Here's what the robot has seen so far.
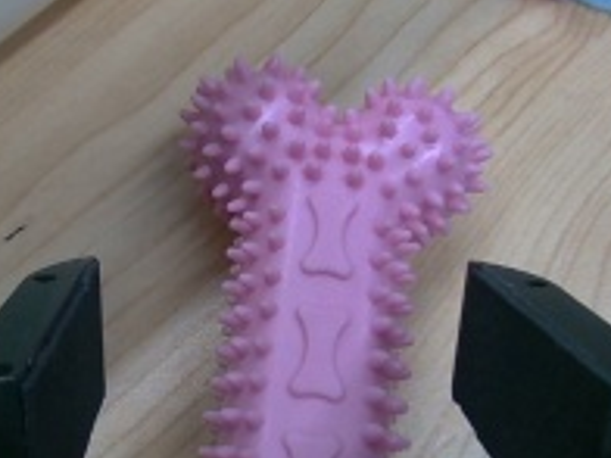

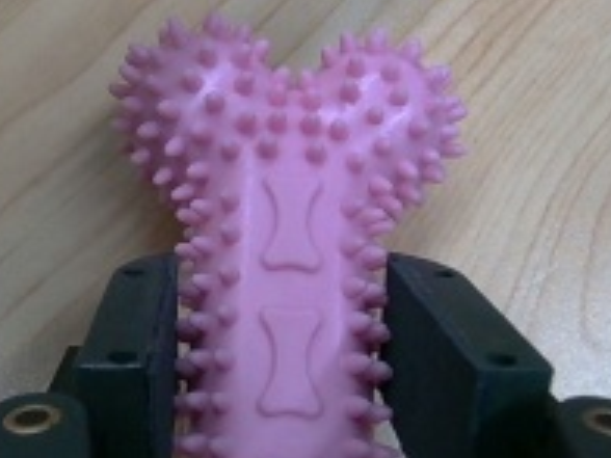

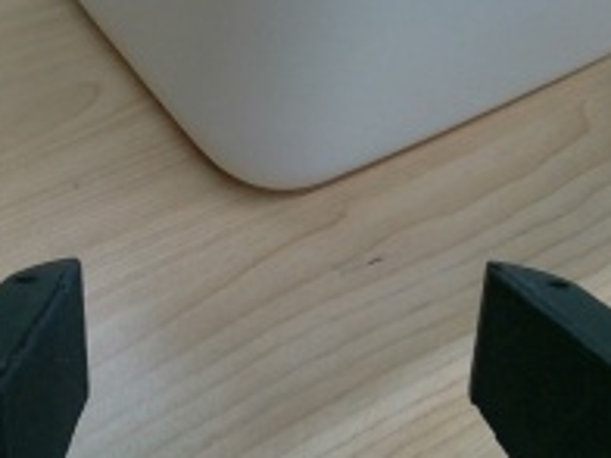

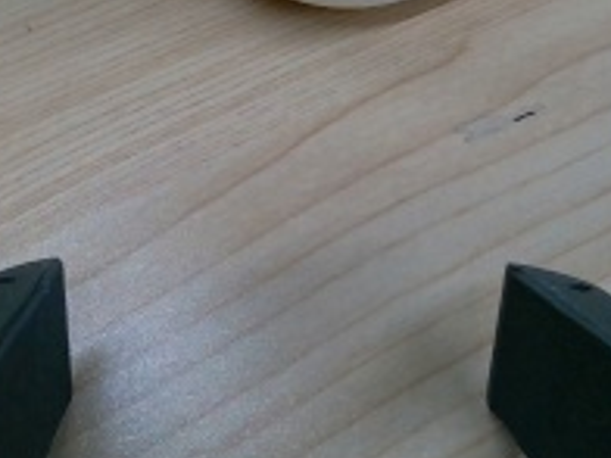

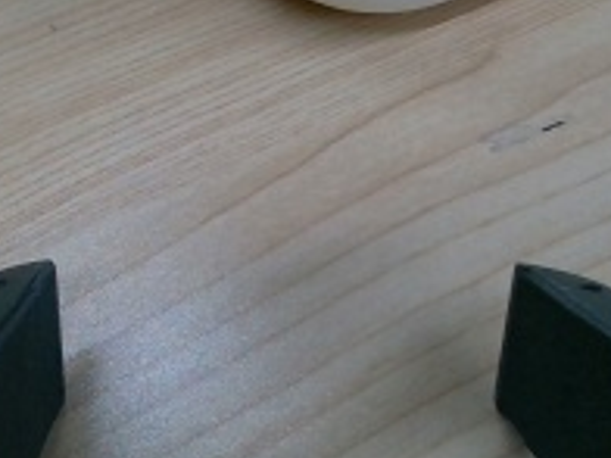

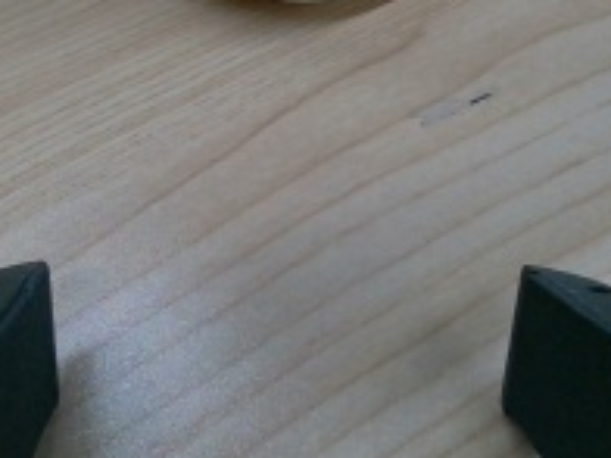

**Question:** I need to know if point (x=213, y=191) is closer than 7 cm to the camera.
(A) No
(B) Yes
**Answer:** A

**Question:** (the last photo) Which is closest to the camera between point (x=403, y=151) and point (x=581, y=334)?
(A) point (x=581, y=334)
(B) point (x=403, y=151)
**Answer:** A

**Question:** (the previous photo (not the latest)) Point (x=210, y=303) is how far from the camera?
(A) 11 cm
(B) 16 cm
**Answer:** A

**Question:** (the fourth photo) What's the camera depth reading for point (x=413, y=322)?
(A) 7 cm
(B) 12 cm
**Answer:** B

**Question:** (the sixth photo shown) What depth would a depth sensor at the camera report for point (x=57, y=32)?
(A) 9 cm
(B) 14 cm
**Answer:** B

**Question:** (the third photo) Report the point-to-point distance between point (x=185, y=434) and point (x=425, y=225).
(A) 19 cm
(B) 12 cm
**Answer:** B

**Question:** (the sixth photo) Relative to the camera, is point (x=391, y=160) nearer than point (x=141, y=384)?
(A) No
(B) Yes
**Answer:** A

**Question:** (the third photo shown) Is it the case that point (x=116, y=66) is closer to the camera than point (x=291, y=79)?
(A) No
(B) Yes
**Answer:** A

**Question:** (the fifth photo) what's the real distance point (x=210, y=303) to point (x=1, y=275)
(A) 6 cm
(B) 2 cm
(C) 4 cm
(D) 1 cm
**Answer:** C

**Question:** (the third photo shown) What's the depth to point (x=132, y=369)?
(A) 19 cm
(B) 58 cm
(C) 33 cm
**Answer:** A

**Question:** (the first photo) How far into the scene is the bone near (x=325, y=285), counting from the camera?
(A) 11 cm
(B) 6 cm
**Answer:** A

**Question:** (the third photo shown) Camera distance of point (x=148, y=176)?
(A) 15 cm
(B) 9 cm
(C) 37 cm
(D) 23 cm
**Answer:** D

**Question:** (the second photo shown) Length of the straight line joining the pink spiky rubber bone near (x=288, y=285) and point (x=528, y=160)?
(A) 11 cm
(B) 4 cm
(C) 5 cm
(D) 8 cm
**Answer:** D

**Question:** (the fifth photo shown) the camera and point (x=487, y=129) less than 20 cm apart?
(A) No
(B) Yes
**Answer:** B

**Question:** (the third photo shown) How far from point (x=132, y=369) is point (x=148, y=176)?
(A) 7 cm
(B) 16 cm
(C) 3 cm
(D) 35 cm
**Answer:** A

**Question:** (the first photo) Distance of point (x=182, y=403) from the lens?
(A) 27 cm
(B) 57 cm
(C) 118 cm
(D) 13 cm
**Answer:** D

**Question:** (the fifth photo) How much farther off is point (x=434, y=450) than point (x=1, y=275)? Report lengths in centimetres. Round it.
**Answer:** 2 cm

